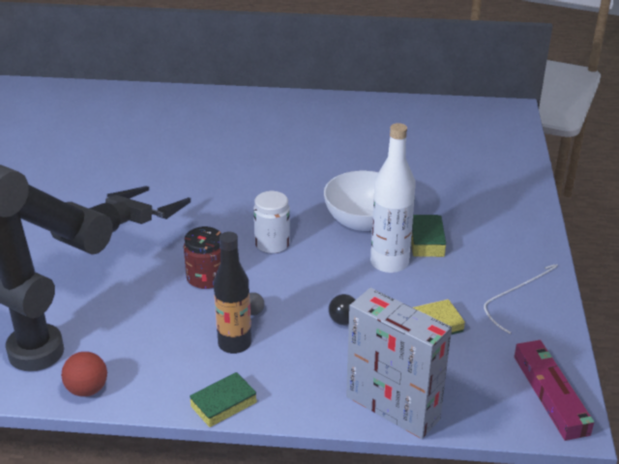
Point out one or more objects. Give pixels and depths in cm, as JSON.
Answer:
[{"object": "ball", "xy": [256, 304], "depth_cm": 169.4}, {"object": "jar", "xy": [272, 221], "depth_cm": 182.0}]

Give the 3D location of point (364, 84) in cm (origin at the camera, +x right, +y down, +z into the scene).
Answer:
(14.1, -38.1, 242.6)

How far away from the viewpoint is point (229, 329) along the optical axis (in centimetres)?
160.4

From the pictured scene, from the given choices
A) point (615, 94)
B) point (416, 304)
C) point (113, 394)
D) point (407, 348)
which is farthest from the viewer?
point (615, 94)

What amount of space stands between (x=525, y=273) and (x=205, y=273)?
619 mm

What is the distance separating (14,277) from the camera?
1498mm

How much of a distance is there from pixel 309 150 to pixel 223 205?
29.5cm

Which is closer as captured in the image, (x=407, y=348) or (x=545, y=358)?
(x=407, y=348)

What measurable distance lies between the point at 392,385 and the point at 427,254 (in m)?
0.46

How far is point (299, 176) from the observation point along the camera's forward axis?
6.905ft

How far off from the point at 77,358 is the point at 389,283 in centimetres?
60.5

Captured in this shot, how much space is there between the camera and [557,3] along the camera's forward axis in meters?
4.46

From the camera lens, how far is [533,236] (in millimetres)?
1923

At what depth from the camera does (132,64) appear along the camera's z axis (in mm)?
2452

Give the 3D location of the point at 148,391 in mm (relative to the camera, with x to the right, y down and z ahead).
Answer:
(-268, 267, 1563)

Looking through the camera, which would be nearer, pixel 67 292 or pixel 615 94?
pixel 67 292

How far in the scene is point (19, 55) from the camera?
2.47 m

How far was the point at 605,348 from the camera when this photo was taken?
100.01 inches
